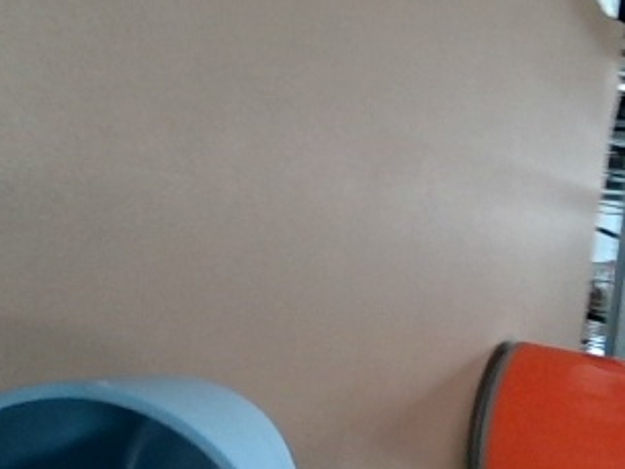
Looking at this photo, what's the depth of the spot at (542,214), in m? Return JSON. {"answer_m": 0.892}
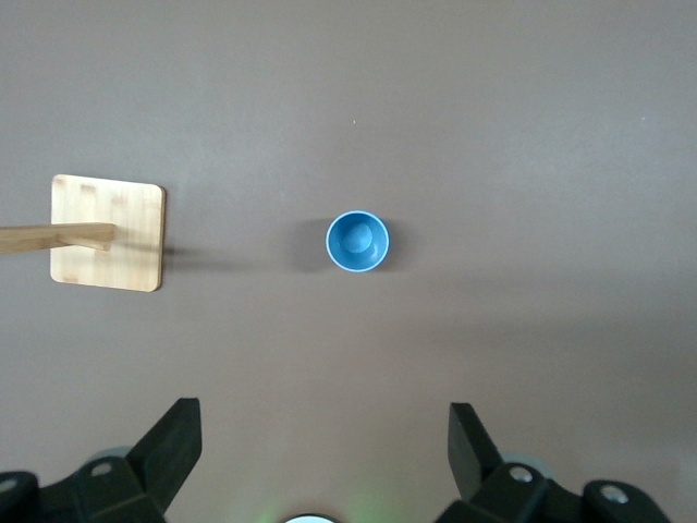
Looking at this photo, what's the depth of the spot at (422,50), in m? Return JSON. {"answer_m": 0.610}
